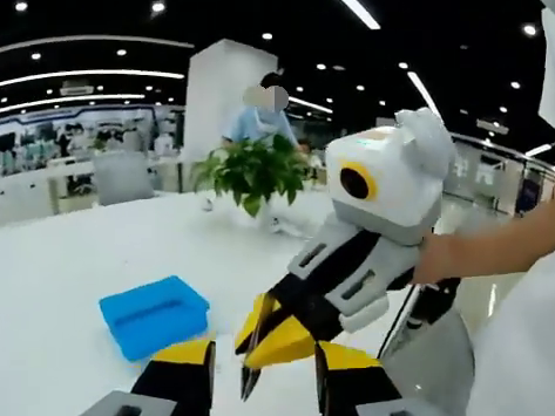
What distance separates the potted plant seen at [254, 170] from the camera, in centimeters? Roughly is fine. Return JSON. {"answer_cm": 74}
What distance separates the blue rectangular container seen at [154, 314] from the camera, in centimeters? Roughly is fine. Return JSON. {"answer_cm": 38}
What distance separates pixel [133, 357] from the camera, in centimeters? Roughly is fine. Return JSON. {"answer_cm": 27}
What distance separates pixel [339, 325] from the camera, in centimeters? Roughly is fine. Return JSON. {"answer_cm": 13}
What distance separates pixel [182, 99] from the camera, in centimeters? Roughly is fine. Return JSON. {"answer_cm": 499}
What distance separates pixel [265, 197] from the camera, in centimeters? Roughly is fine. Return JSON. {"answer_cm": 80}
